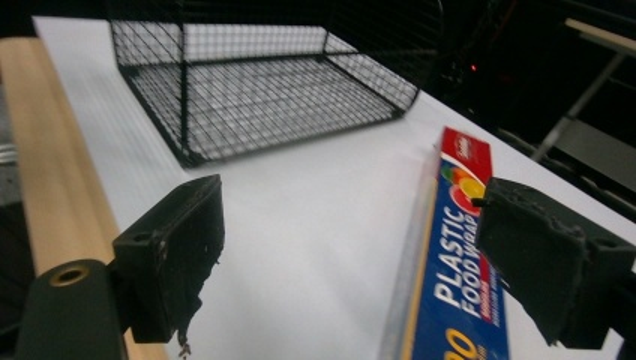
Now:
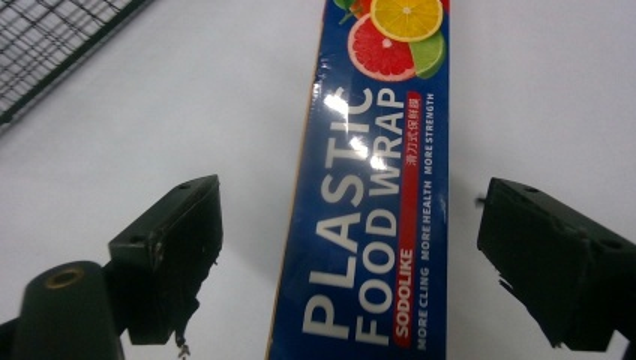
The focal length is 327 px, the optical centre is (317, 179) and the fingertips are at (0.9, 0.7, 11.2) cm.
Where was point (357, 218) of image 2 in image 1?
[459, 260]
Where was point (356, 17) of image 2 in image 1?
[452, 183]
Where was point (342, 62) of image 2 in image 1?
[448, 199]
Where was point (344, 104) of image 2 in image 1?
[450, 214]
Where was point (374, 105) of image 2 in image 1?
[464, 220]
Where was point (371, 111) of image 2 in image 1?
[462, 222]
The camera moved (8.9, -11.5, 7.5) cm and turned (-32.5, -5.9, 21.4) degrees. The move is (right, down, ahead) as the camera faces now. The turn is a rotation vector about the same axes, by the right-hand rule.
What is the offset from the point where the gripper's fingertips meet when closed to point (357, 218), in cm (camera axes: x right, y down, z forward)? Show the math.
In image 1: (459, 260)
Lens distortion: small
With the camera's turn undone = (459, 260) rotated by (32.5, 5.9, -21.4) degrees = (499, -2)
Shift in y = -2 - 218 = -220 px
Pixels from centre = -2 - 179 = -181 px
Depth = (focal length * move down - pixels from centre * move ahead) / shift = (327 * (-11.5) - (-181) * 7.5) / (-220) = (-3760.5 - (-1357.5)) / (-220) = -2403 / (-220) = 10.9 cm
Right of the camera = (x - centre x) * depth / focal length = (357 - 317) * 10.9 / 327 = 1.3 cm
Down from the camera = (y - centre y) * depth / focal length = (218 - 179) * 10.9 / 327 = 1.3 cm
From the fingertips = (right, down, depth) - fingertips = (1.3, 1.3, 10.9) - (0.9, 0.7, 11.2) = (0.4, 0.6, -0.3) cm
If I closed now, would that point be between the fingertips? yes
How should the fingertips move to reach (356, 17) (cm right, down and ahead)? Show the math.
In image 1: (452, 183)
Lens distortion: small
With the camera's turn undone = (452, 183) rotated by (32.5, 5.9, -21.4) degrees = (480, -105)
Shift in x = 480 - 356 = 124 px
Pixels from centre = 480 - 317 = 163 px
Depth = (focal length * move right - pixels from centre * move ahead) / shift = (327 * 8.9 - 163 * 7.5) / 124 = (2910.3 - 1222.5) / 124 = 1687.8 / 124 = 13.6 cm
Right of the camera = (x - centre x) * depth / focal length = (356 - 317) * 13.6 / 327 = 1.6 cm
Down from the camera = (y - centre y) * depth / focal length = (17 - 179) * 13.6 / 327 = -6.7 cm
From the fingertips = (right, down, depth) - fingertips = (1.6, -6.7, 13.6) - (0.9, 0.7, 11.2) = (0.7, -7.4, 2.4) cm
If I closed now, would that point be between the fingertips? no
